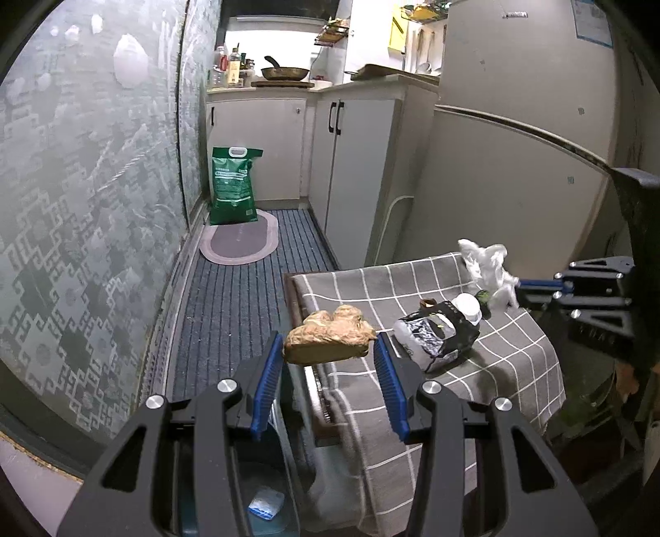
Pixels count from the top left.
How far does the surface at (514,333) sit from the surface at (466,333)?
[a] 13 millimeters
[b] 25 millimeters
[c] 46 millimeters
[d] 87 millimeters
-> [d] 87 millimeters
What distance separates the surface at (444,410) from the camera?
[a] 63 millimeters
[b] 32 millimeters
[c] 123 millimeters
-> [a] 63 millimeters
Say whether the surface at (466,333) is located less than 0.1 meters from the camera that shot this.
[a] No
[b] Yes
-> [a] No
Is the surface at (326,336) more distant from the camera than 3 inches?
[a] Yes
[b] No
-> [a] Yes
